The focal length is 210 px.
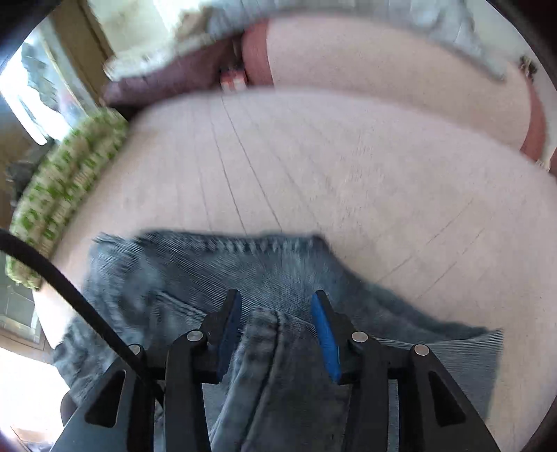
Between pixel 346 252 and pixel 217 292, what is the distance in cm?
10.7

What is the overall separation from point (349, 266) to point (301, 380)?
0.311 ft

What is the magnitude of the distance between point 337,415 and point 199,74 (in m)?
0.60

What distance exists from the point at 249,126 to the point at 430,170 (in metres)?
0.26

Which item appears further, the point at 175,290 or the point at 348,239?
the point at 348,239

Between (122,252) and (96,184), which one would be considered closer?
(122,252)

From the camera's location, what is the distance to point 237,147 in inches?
10.84

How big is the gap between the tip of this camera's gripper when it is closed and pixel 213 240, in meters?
0.07

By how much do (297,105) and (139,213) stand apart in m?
0.30

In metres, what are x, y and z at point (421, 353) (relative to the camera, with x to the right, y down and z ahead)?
(0.058, 0.045, 0.061)

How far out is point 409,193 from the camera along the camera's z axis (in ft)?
0.61

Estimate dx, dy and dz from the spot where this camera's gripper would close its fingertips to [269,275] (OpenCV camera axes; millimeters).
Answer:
(-5, -11, 21)

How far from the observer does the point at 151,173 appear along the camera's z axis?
0.29 meters

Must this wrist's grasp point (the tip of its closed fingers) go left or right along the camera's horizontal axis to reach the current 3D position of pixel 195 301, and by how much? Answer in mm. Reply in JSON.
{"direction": "left", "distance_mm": 61}

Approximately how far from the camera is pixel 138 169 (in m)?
0.31

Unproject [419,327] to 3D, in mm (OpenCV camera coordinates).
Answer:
(106, 64, 122)

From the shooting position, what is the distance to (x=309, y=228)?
0.626ft

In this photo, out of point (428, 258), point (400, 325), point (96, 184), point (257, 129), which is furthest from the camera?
point (96, 184)

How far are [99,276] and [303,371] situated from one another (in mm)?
201

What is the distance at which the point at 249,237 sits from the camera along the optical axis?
165 millimetres

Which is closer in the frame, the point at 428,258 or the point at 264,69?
the point at 428,258

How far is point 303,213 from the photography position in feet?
0.66

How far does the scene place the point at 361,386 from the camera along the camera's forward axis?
0.05 metres

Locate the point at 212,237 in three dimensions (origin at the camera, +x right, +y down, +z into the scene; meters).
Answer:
(-0.049, -0.001, 0.166)

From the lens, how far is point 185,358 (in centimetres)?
6.3

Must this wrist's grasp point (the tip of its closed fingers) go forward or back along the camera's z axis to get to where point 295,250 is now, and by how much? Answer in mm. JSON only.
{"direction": "forward", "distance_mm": 27}

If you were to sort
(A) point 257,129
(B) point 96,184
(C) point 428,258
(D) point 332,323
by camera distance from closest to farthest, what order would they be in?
(D) point 332,323
(C) point 428,258
(A) point 257,129
(B) point 96,184
